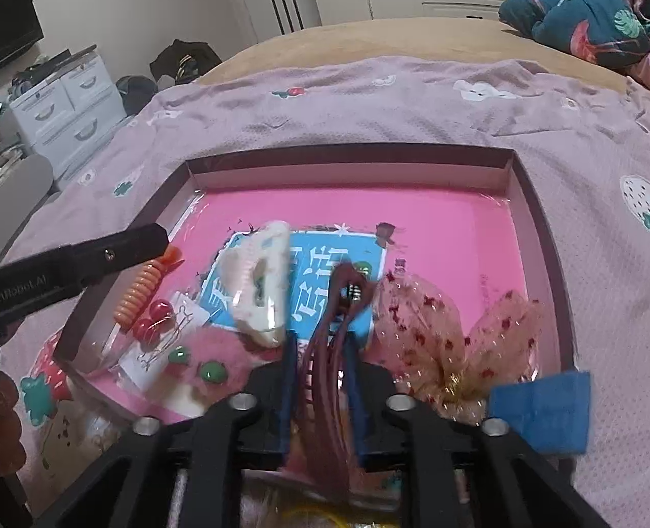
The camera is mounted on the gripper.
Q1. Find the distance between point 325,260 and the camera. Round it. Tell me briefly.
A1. Point 325,260 sits 21 centimetres from the camera.

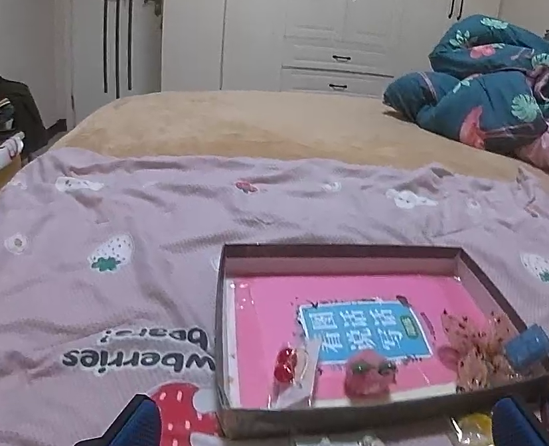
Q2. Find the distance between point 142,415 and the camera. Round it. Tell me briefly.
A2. Point 142,415 sits 9 centimetres from the camera.

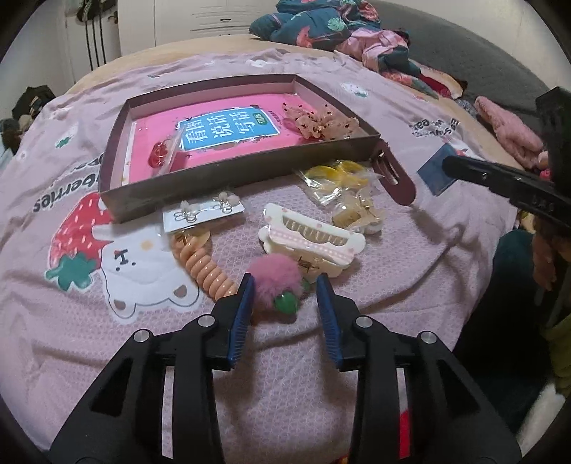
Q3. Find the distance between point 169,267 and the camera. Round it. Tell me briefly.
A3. Point 169,267 sits 14 centimetres from the camera.

